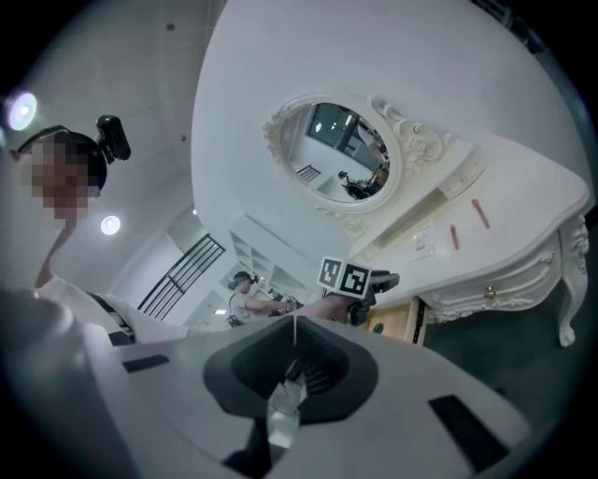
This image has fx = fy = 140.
Camera distance of pixel (173,222)?

Looks like 3520 mm.

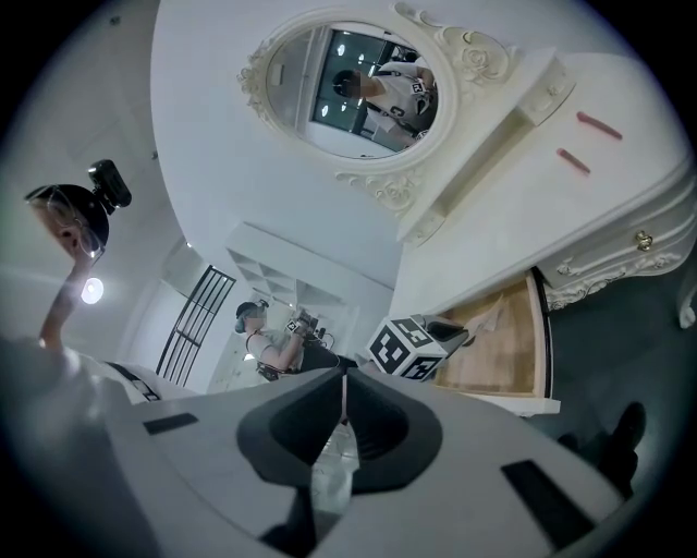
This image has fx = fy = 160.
Camera distance of pixel (419,167)?

Looks like 448 mm.

